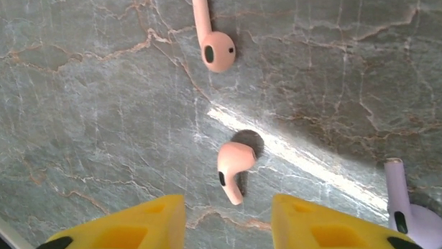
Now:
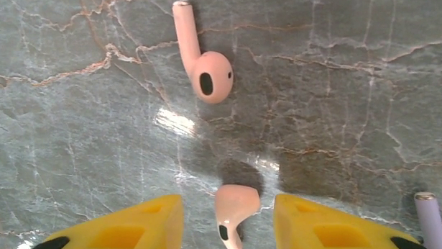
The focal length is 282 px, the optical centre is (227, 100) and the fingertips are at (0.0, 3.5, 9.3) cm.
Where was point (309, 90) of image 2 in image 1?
[295, 64]
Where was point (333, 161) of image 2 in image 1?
[316, 128]
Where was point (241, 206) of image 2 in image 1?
[239, 159]
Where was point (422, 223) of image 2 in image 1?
[391, 188]
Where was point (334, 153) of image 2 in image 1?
[316, 120]
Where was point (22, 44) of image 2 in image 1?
[93, 29]
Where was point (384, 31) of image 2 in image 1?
[354, 14]
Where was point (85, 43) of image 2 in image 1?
[134, 28]
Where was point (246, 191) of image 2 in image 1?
[245, 149]
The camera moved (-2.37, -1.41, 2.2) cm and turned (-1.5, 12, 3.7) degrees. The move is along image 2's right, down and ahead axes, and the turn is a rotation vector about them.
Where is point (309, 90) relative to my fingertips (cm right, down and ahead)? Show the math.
Same point in image 1: (295, 64)
Lens distortion: small
Corrected for the turn = (295, 64) rotated by (1.5, -12, -3.7) degrees = (232, 55)
Disparity in x = 232 - 309 = -77 px
Pixels from centre = 232 - 227 = 5 px
Depth = (focal length * move right - pixels from centre * move ahead) / disparity = (282 * (-2.37) - 5 * 2.2) / (-77) = (-668.34 - 11) / (-77) = -679.34 / (-77) = 8.8 cm
Right of the camera = (x - centre x) * depth / focal length = (309 - 227) * 8.8 / 282 = 2.6 cm
Down from the camera = (y - centre y) * depth / focal length = (90 - 100) * 8.8 / 282 = -0.3 cm
Offset = (right, down, depth) - fingertips = (2.6, -0.3, 8.8) - (0.0, 3.5, 9.3) = (2.6, -3.8, -0.5) cm
Is that point where the fingertips would close? no
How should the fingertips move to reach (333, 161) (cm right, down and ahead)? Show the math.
Same point in image 1: (316, 128)
Lens distortion: small
Corrected for the turn = (316, 128) rotated by (1.5, -12, -3.7) degrees = (255, 116)
Disparity in x = 255 - 333 = -78 px
Pixels from centre = 255 - 227 = 28 px
Depth = (focal length * move right - pixels from centre * move ahead) / disparity = (282 * (-2.37) - 28 * 2.2) / (-78) = (-668.34 - 61.6) / (-78) = -729.94 / (-78) = 9.4 cm
Right of the camera = (x - centre x) * depth / focal length = (333 - 227) * 9.4 / 282 = 3.5 cm
Down from the camera = (y - centre y) * depth / focal length = (161 - 100) * 9.4 / 282 = 2.0 cm
Offset = (right, down, depth) - fingertips = (3.5, 2.0, 9.4) - (0.0, 3.5, 9.3) = (3.5, -1.5, 0.1) cm
Is that point where the fingertips would close? maybe
